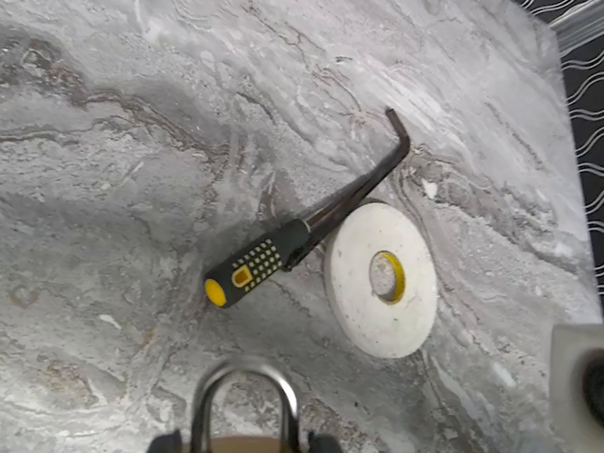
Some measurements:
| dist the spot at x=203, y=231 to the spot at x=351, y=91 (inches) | 8.2 |
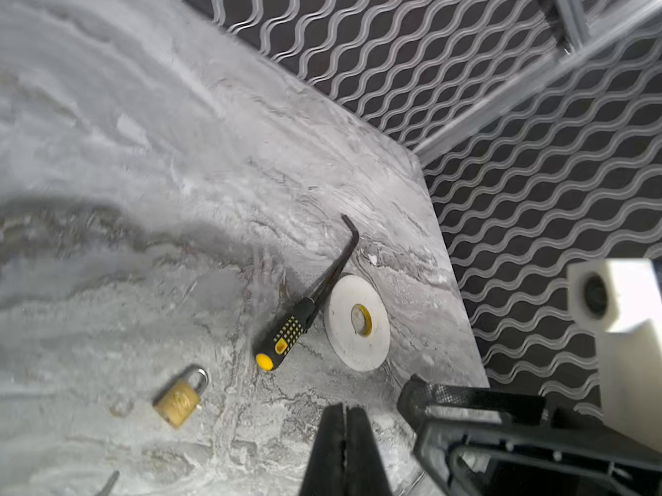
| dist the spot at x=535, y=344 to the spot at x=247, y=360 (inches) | 23.1 |
